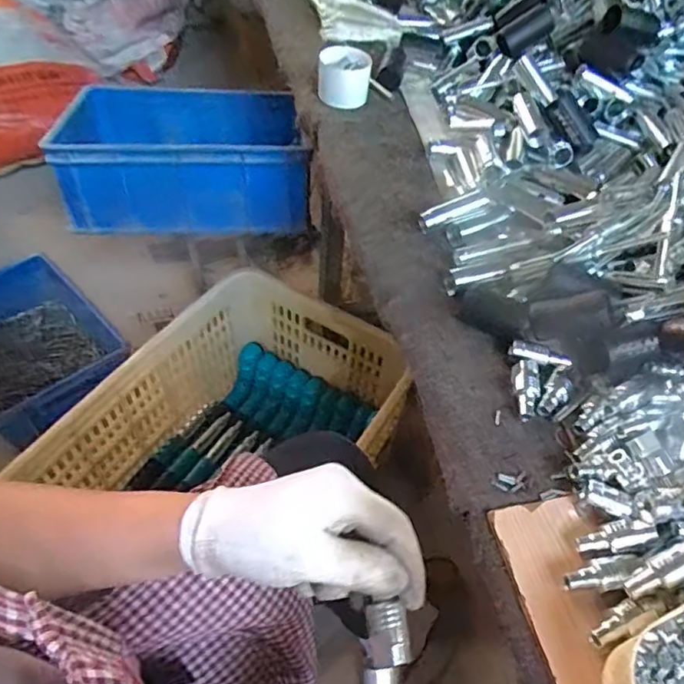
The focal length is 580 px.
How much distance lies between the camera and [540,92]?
686mm

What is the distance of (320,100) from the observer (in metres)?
0.77

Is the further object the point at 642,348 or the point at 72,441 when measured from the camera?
the point at 72,441

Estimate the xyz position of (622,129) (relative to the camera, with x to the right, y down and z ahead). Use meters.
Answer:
(0.336, -0.252, 0.704)

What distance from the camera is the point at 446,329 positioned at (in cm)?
52.7

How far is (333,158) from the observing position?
0.69m

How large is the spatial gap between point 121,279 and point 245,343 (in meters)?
0.53

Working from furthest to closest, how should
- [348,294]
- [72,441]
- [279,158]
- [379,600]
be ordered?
[348,294] > [279,158] > [72,441] > [379,600]

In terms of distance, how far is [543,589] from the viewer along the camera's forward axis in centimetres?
36.9

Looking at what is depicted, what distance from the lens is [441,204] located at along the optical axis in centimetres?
61.9

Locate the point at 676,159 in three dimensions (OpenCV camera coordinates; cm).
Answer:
(33.7, -18.2, 58.9)

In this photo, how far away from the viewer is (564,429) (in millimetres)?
459

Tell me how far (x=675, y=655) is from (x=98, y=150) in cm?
90.7

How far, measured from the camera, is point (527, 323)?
1.642 ft

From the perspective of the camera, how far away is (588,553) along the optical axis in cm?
38.2

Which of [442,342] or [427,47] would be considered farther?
[427,47]

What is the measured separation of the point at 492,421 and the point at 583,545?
11.7cm

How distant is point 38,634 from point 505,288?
0.46m

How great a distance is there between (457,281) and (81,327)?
932 millimetres

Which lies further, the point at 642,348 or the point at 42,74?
the point at 42,74

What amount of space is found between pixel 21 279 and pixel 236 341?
484 millimetres

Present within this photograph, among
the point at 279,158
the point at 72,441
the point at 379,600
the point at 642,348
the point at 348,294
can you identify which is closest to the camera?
the point at 379,600

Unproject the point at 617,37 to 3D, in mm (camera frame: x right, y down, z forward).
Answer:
(320, -351, 691)
